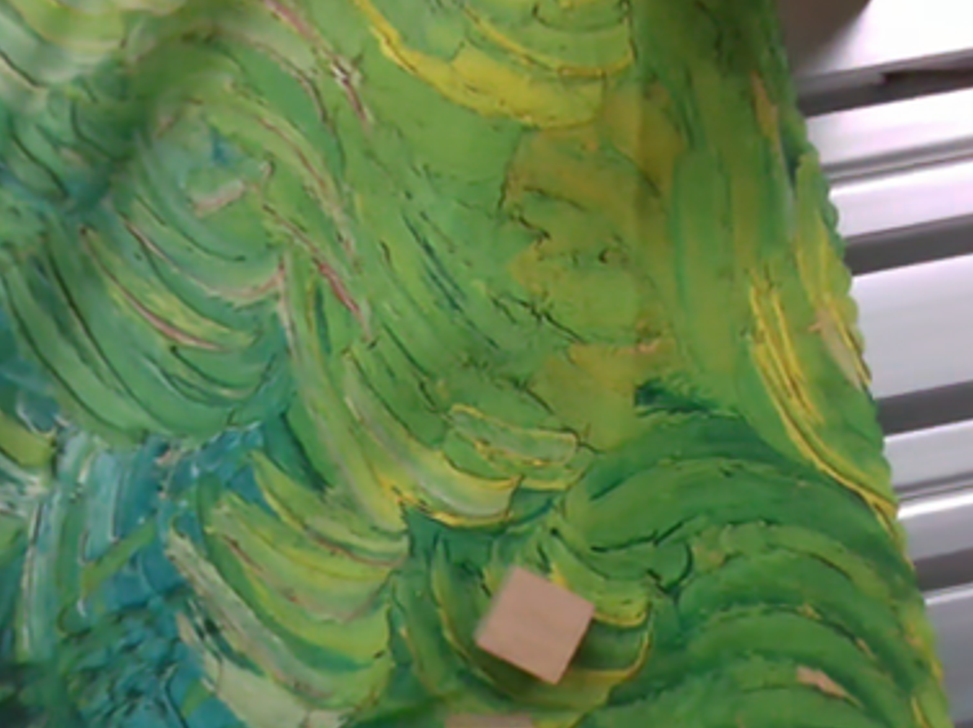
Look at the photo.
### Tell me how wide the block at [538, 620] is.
0.8 inches

